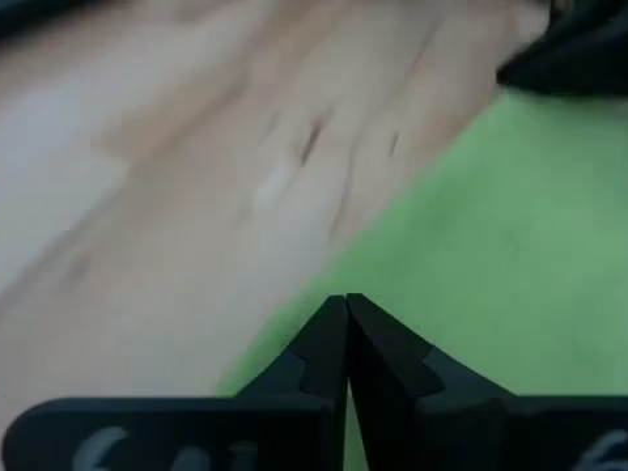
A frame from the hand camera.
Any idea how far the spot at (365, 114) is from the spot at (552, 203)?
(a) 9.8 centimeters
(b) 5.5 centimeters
(a)
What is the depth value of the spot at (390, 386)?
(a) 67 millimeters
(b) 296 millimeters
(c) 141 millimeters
(a)
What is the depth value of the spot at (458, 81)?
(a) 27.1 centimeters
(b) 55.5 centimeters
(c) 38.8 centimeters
(a)
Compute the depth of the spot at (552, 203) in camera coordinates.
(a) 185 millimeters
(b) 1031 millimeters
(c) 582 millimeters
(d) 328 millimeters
(a)
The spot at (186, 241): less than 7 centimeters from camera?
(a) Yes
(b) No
(b)
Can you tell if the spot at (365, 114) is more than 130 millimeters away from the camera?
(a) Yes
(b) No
(a)
